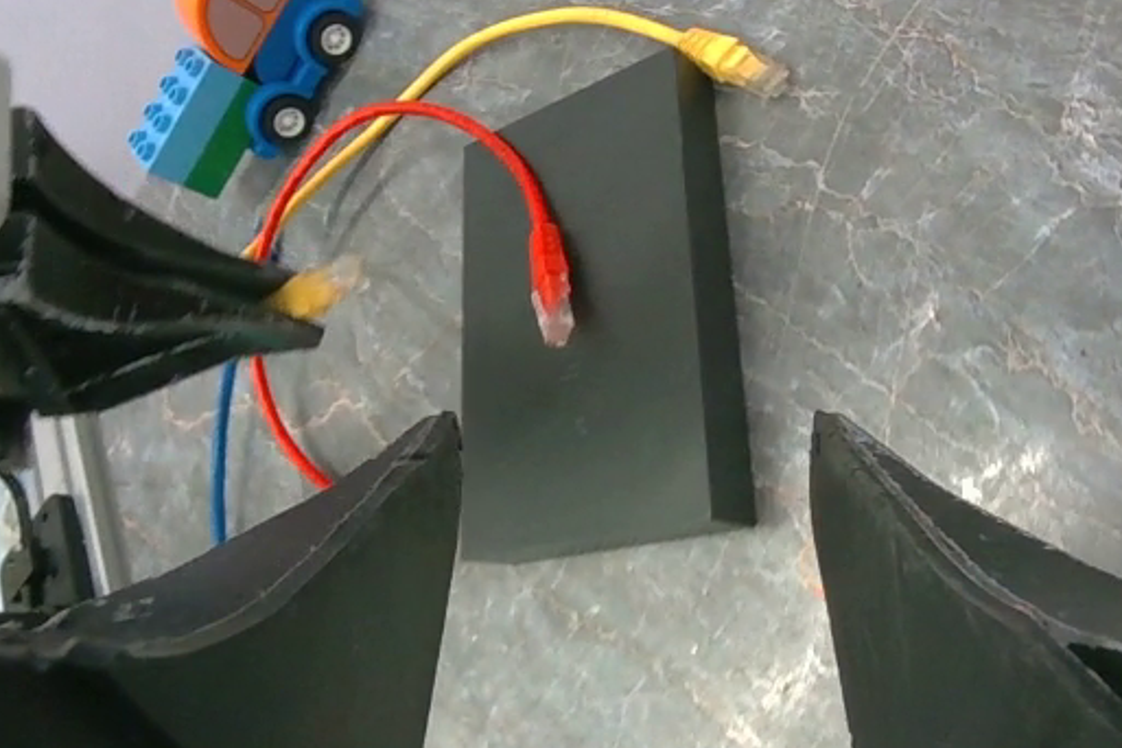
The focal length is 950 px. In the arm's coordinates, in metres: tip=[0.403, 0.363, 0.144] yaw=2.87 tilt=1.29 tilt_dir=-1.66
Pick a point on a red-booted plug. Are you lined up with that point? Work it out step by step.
Red-booted plug: at (547, 243)
Spot straight below the gripper: (914, 529)
Error right in the picture ≈ -0.104 m
Error up in the picture ≈ 0.099 m
Picture right, in the arm's axes = (cos(yaw), sin(yaw)) = (cos(2.87), sin(2.87)) = (-0.963, 0.268)
Picture up, in the arm's axes = (-sin(yaw), cos(yaw)) = (-0.268, -0.963)
Move = error right × picture right + error up × picture up = -0.104 × (-0.963, 0.268) + 0.099 × (-0.268, -0.963) = (0.074, -0.123) m
Target = tip + move = (0.403, 0.363) + (0.074, -0.123) = (0.477, 0.240) m
Length of the move = √(0.074² + (-0.123)²) = 0.144 m
Lined up (within 0.02 m)? 0.144 ≥ 0.02, so no
